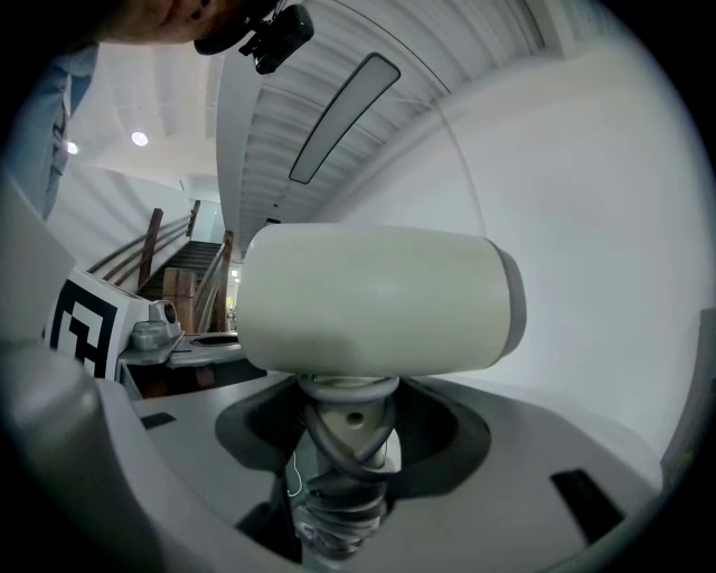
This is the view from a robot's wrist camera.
<question>Would you say pixel column 286, row 213 or pixel column 482, row 151 is farther from the camera?</question>
<answer>Pixel column 286, row 213.</answer>
<question>Please estimate how far pixel column 482, row 151 lies from pixel column 330, row 167.</question>
<answer>~1.48 m.</answer>
<question>Depth estimate for pixel column 291, row 181, please.</question>
<answer>~1.77 m.</answer>
<question>What distance separates pixel column 312, row 216 from the camera?</question>
<answer>~2.59 m.</answer>
